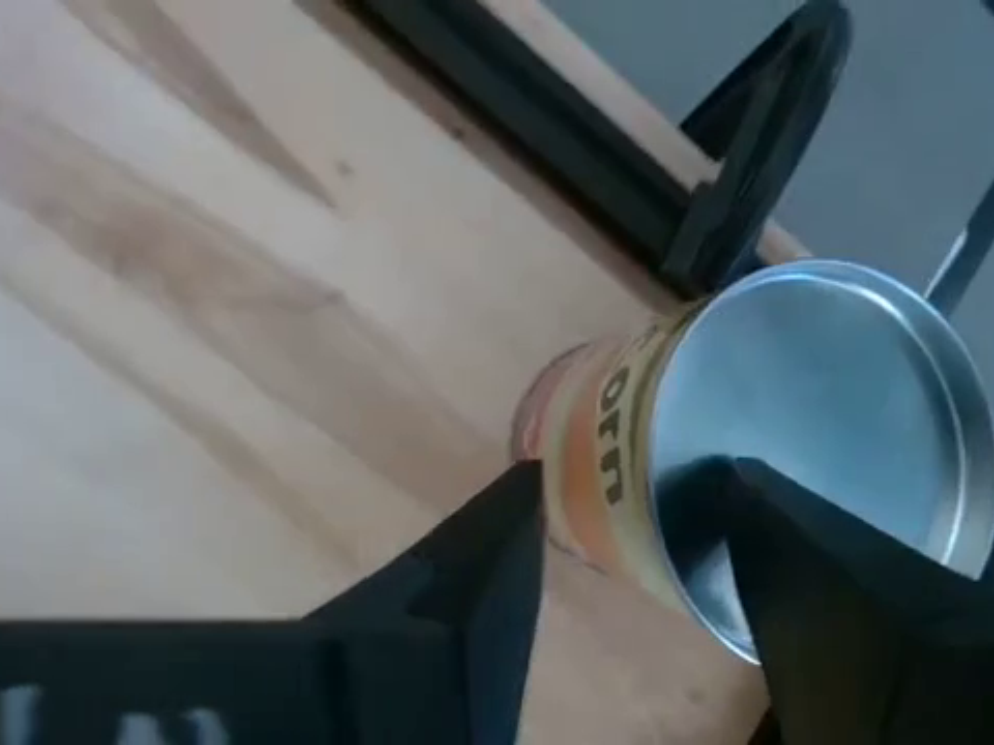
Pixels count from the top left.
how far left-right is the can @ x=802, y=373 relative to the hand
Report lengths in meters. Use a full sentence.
The lateral offset of the can @ x=802, y=373 from the gripper fingertips is 0.028 meters right.

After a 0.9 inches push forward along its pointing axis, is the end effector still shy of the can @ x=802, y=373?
No

